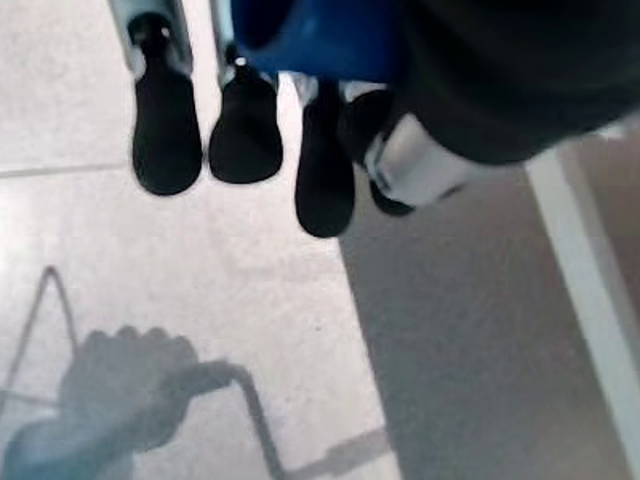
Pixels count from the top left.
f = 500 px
1. Between the spot at pixel <290, 66> and the spot at pixel <127, 136>, which is at greater depth?
spot at pixel <127, 136>
2. How far away from the viewer does the spot at pixel <48, 368> sit? Give it in centimetres.
35
3. what depth is the spot at pixel <466, 400> at
Give it in centimetres.
52
4. From the camera, how far is the spot at pixel <237, 218>? Give it in centimetres.
46
5. Next, the distance between the spot at pixel <444, 410> and the spot at pixel <319, 356>. Give it in centimetres.
15
6. Find the real distance, not the image one, between the spot at pixel <127, 136> and the spot at pixel <237, 218>. Give it in centimetres.
12
